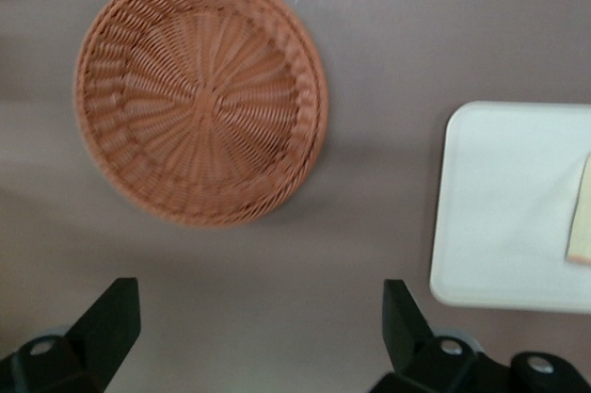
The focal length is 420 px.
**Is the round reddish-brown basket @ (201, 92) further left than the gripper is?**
yes

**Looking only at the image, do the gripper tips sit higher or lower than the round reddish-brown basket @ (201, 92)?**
The gripper tips are lower in the image.

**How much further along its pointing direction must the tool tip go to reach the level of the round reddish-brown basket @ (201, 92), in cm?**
About 35.9 cm along the axis.

